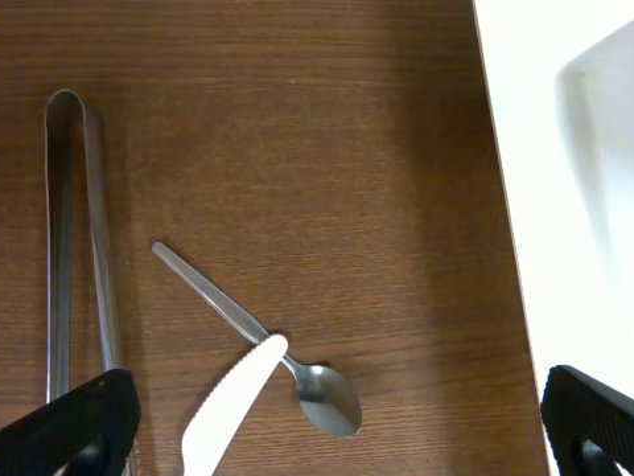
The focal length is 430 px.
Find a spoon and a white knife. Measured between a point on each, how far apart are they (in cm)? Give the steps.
Spoon: at (329, 398), depth ~ 21.3 cm
White knife: at (214, 425), depth ~ 21.7 cm
Gap in the image plane ~ 6.0 cm
Depth gap = 21.7 - 21.3 = 0.4 cm
Distance = sqrt(gap in the image plane**2 + depth gap**2) = sqrt(6.0**2 + 0.4**2) = 6.0 cm
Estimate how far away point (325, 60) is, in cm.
24.2
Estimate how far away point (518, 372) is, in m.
0.23
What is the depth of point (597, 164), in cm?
24.0
